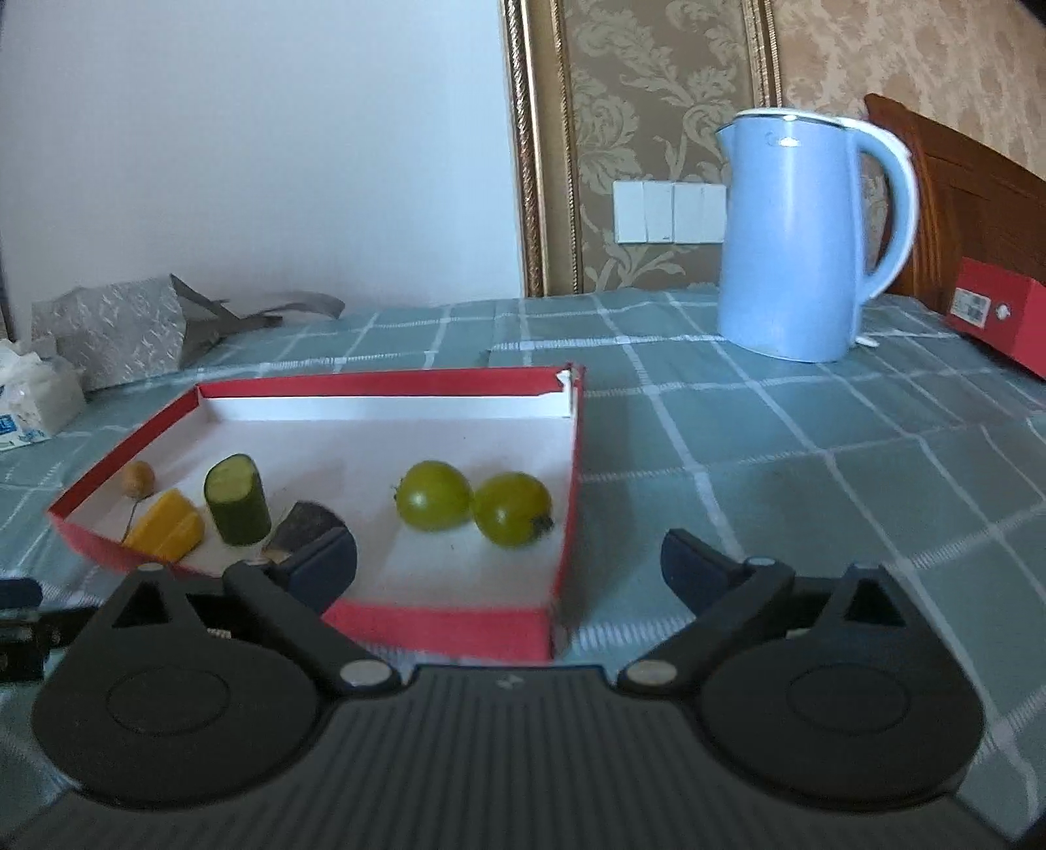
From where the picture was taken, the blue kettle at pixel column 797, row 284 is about 37.2 centimetres away.
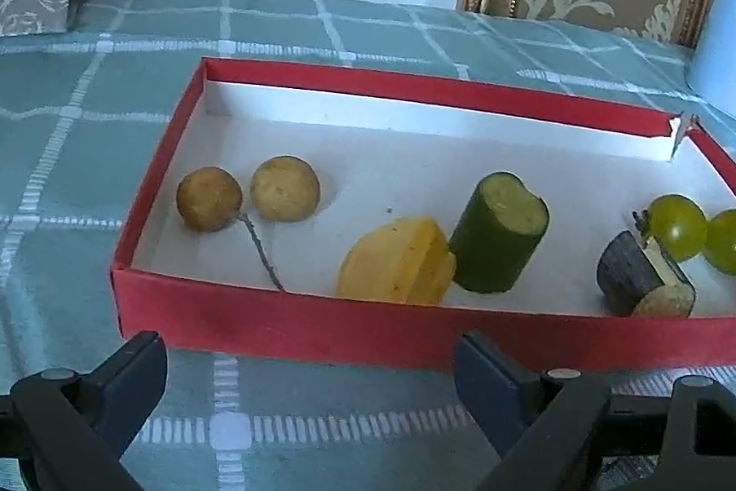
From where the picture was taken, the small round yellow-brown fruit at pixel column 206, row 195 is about 24.4 centimetres away.
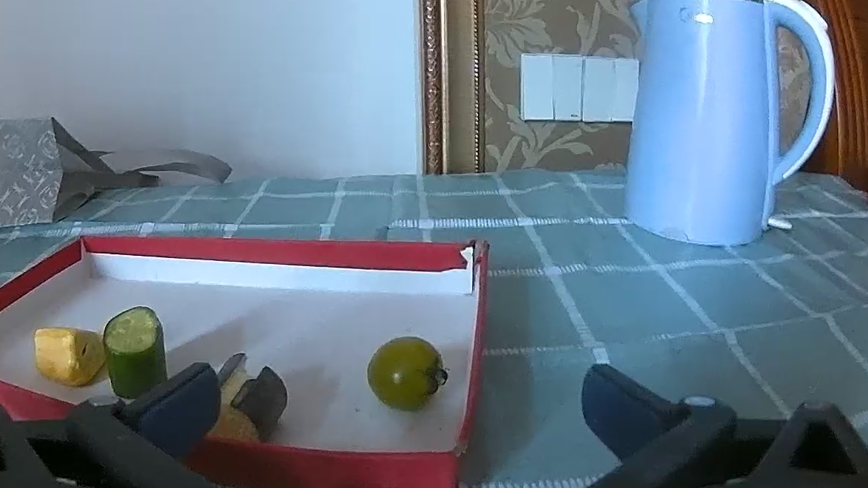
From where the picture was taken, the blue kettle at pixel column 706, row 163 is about 42.9 centimetres away.
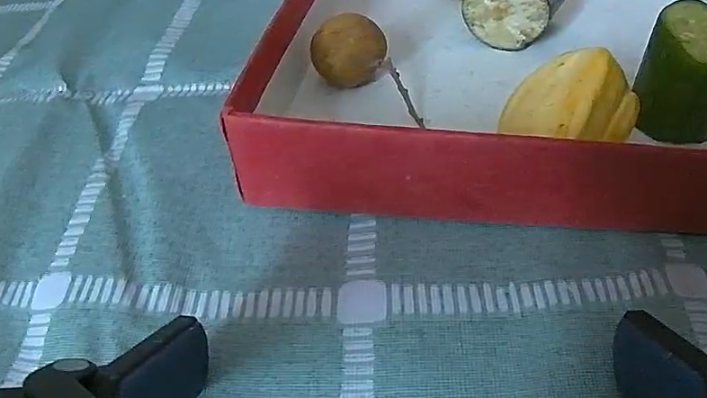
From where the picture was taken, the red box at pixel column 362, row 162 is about 18.0 centimetres away.
